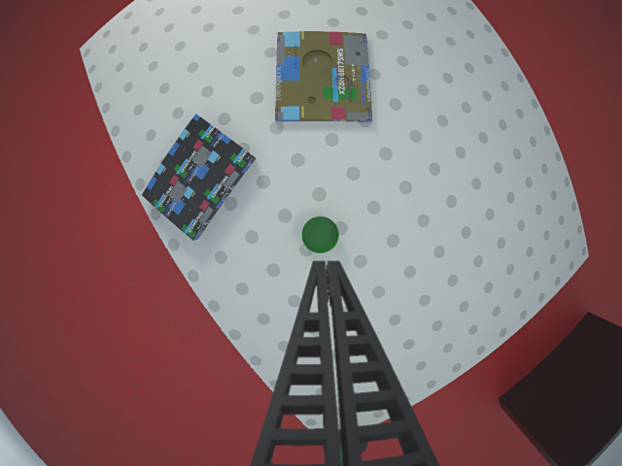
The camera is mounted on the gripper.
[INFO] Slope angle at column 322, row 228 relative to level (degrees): 0
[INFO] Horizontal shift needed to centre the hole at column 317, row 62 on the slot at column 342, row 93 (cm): 6
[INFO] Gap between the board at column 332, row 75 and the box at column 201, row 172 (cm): 6
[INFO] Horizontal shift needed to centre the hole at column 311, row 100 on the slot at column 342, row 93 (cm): 5
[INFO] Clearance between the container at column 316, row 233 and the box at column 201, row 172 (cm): 11
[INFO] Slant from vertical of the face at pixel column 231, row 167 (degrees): 90
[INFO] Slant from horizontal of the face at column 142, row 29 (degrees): 0
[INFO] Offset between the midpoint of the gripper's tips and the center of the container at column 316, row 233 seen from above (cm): 2
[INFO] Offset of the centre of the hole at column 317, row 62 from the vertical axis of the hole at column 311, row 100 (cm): 7
